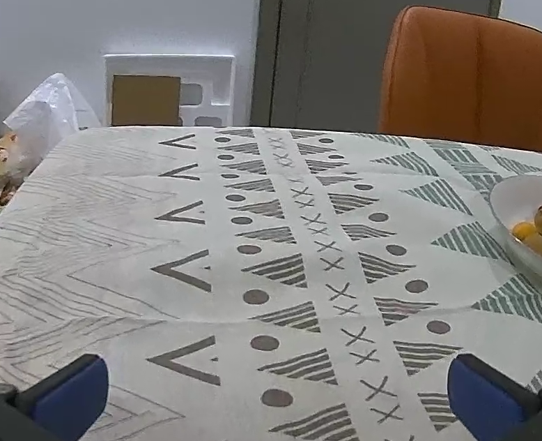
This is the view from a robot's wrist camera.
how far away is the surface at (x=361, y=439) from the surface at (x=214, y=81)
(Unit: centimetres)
Looks like 166.0cm.
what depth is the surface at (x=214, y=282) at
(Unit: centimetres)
37.0cm or so.
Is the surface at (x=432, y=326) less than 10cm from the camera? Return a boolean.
False
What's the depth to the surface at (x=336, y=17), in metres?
Close to 1.717m.
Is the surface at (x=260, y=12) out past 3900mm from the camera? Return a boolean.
False
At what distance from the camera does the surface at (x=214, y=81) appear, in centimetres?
Looks like 178.8cm.
